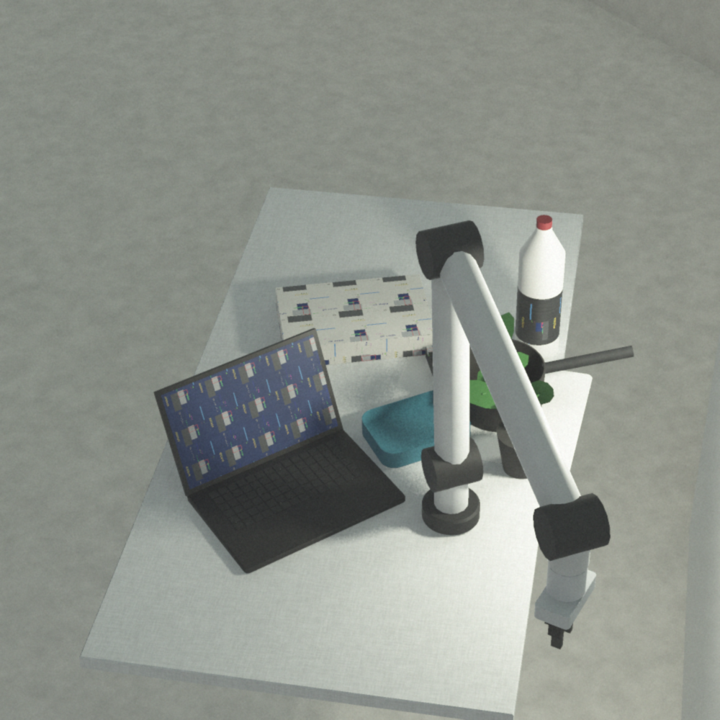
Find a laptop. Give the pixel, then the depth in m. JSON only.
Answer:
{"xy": [271, 453], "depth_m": 3.049}

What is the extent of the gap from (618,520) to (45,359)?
1725 millimetres

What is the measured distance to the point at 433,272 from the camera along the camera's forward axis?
257.7 cm

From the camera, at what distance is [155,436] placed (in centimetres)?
453.3

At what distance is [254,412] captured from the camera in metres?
3.021

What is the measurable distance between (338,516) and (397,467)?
173 millimetres

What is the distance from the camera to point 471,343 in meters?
2.518

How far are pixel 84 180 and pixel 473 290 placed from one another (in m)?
3.224

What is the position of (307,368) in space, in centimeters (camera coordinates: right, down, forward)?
(-9.7, 1.5, 306.0)

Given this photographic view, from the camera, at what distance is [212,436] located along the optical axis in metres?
2.988

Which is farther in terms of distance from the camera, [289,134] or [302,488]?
[289,134]

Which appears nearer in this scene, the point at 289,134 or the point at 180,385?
the point at 180,385

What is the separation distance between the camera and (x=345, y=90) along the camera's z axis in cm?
595.2

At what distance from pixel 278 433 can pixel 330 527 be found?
0.763 feet

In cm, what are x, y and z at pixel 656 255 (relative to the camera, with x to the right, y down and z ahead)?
(92.3, -32.4, 513.7)

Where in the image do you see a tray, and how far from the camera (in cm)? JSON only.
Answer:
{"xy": [401, 430], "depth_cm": 312.0}

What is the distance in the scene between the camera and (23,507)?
432.7cm

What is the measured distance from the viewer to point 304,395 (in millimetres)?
3065

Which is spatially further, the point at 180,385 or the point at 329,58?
the point at 329,58
